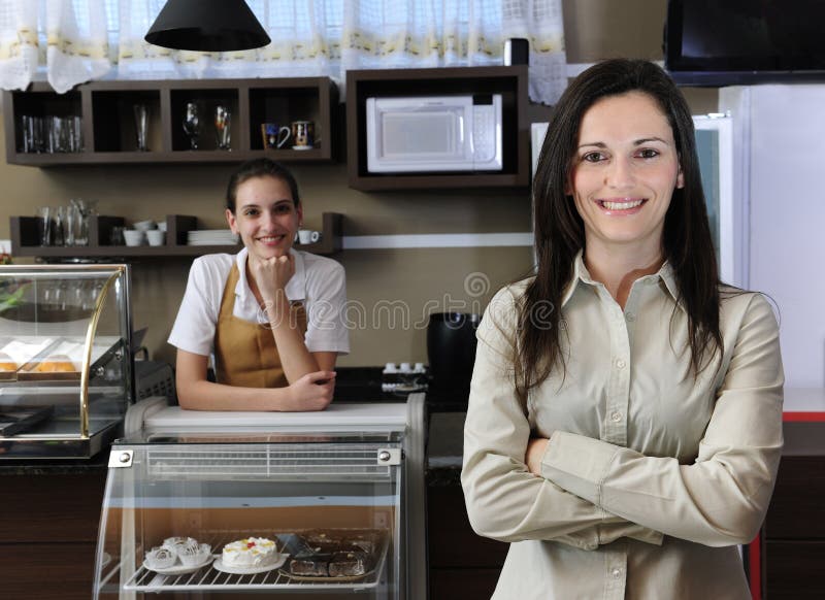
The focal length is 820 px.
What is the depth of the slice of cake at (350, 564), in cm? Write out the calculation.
Endpoints: (328, 566), (372, 564)
Real size ≈ 10.0 cm
Size in the image = √((372 - 328)² + (566 - 564)²) = 44 px
Distance from the camera = focal length · real size / size in the image = 820 · 10.0 / 44 = 186.4 cm
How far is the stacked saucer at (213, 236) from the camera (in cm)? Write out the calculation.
Endpoints: (187, 238), (238, 237)
Real size ≈ 20.9 cm
Size in the image = √((238 - 187)² + (238 - 237)²) = 51 px
Distance from the camera = focal length · real size / size in the image = 820 · 20.9 / 51 = 336.0 cm
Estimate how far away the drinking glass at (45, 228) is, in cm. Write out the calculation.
Endpoints: (45, 206), (47, 245)
Real size ≈ 16.3 cm
Size in the image = √((47 - 45)² + (245 - 206)²) = 39 px
Distance from the camera = focal length · real size / size in the image = 820 · 16.3 / 39 = 342.7 cm
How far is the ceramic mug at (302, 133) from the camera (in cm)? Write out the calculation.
Endpoints: (302, 120), (302, 150)
Real size ≈ 12.4 cm
Size in the image = 150 - 120 = 30 px
Distance from the camera = focal length · real size / size in the image = 820 · 12.4 / 30 = 338.9 cm
